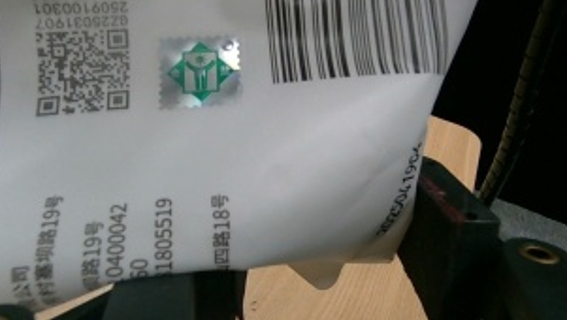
Tell me how far into the scene the pouch @ (166,125) sits, measured from the camera. Use cm.
=> approx. 6.5cm
Quick one: depth of point (2,142)? Use cm.
=> approx. 6.2cm
the depth at point (300,283)? Use cm.
=> approx. 21.9cm
